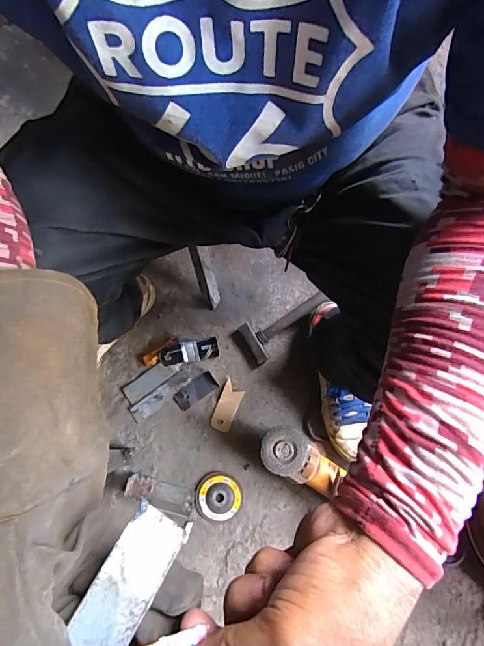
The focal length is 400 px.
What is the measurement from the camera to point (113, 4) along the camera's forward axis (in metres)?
0.190

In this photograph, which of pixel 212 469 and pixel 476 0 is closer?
pixel 476 0

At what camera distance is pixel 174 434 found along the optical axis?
0.753 meters

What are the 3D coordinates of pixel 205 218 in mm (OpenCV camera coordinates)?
(-39, -113, 427)

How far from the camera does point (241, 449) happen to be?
0.743 metres

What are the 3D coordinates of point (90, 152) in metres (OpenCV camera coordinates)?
(-0.142, -0.159, 0.369)

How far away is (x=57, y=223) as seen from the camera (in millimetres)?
335

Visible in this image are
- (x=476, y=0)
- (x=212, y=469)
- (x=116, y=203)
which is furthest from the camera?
(x=212, y=469)

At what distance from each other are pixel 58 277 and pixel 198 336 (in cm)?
53.2

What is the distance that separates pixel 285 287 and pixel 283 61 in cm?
60.9

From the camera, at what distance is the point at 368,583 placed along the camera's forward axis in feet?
0.595

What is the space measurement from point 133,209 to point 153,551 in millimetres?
299

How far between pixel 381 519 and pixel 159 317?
2.146 feet

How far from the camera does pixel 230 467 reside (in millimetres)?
737

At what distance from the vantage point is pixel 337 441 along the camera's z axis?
0.717 meters

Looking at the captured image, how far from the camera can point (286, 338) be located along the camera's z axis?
2.588ft

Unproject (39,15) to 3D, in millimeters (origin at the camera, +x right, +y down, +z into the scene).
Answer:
(-104, -158, 203)

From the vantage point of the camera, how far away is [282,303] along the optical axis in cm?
81.0

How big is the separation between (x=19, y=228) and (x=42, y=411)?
144 millimetres

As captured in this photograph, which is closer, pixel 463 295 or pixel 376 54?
pixel 376 54

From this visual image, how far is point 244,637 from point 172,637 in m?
0.044

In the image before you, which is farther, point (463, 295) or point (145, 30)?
point (463, 295)

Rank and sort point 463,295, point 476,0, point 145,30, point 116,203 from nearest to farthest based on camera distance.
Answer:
point 476,0 → point 145,30 → point 463,295 → point 116,203
